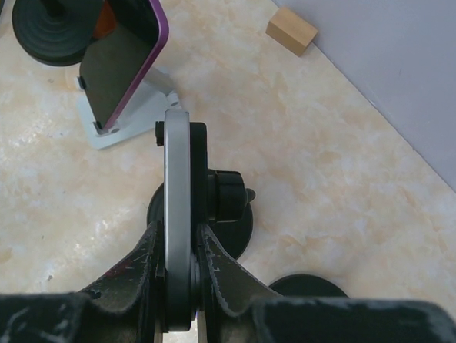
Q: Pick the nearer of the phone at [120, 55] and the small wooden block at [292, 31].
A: The phone is closest.
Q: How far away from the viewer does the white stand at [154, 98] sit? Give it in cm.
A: Around 37.3 centimeters.
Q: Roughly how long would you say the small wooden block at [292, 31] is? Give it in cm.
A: 5.0 centimeters end to end.
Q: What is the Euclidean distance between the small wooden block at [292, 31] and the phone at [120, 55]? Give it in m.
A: That's roughly 0.209 meters.
